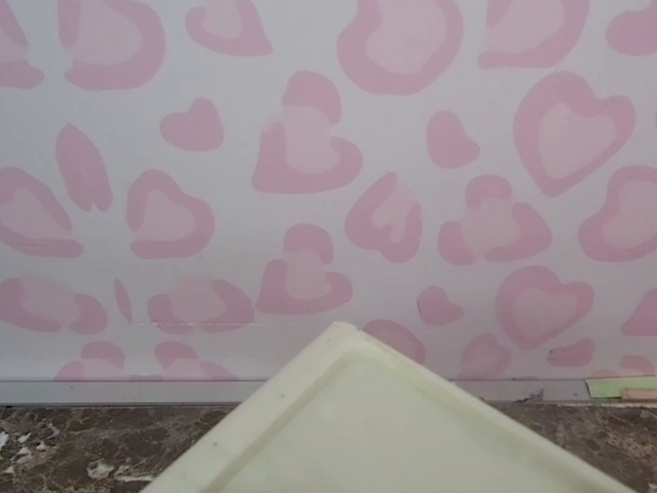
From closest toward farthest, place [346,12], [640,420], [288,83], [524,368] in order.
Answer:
[346,12], [288,83], [640,420], [524,368]

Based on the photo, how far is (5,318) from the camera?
18.30 inches

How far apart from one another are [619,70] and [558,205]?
0.088 m

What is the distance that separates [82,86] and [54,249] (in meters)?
0.117

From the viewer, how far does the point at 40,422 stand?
0.438 metres

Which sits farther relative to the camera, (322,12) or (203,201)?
(203,201)

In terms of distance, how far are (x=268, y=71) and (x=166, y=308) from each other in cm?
19.0

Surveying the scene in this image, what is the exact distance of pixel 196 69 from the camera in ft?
1.142

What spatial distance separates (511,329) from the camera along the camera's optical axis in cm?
42.2

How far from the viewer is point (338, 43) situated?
32.9cm

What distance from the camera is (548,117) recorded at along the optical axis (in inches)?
13.11

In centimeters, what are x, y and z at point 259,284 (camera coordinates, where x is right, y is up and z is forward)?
(-4.5, -2.6, 42.5)

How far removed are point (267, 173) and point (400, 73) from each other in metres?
0.104

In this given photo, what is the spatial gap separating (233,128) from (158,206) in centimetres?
7.6

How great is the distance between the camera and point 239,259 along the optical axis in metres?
0.415

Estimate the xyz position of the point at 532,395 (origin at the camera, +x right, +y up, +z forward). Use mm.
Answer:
(161, -109, 425)

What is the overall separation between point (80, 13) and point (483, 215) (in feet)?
0.846

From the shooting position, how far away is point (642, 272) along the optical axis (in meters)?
0.382

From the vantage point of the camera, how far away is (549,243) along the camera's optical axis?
0.379 m

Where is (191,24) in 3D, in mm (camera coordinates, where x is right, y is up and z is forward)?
(-71, 113, 335)

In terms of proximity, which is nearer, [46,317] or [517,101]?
[517,101]

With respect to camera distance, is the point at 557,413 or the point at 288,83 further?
the point at 557,413

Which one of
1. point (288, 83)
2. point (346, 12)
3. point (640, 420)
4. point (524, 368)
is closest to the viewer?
point (346, 12)
